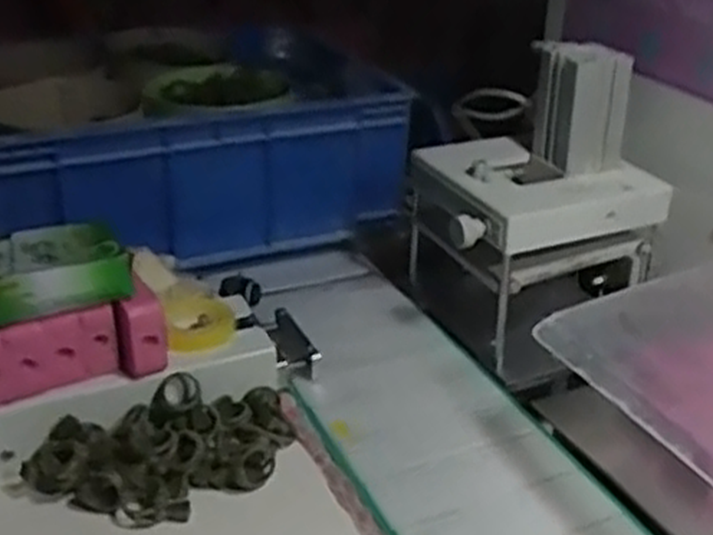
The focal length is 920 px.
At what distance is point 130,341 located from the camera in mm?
498

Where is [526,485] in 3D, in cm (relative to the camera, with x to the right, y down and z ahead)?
(9.1, 11.7, 48.7)

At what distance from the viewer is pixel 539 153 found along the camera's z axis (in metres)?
0.614

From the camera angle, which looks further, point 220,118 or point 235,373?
point 220,118

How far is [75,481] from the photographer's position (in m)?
0.482

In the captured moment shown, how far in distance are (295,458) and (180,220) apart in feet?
0.823

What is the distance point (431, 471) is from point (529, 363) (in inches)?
4.85

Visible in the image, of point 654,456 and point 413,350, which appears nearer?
point 654,456

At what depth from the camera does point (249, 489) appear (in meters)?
0.497

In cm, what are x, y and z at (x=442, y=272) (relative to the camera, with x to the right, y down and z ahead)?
(6.5, 0.4, 69.0)

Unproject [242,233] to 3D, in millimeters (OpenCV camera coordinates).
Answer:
(-88, -26, 720)

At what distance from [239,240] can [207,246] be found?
0.025 meters

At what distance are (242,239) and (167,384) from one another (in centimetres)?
22.3

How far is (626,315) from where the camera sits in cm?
46.6

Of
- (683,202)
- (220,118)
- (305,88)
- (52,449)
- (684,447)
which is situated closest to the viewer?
(684,447)

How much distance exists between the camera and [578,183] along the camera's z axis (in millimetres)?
579

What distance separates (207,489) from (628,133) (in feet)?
1.162

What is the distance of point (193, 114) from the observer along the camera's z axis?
2.135 ft

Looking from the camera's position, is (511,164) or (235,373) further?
(511,164)

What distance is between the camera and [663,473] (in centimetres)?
53.4

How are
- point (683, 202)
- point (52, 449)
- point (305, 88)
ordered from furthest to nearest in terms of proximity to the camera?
1. point (305, 88)
2. point (683, 202)
3. point (52, 449)

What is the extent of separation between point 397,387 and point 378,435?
1.97 inches

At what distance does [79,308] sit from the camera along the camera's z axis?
482 millimetres
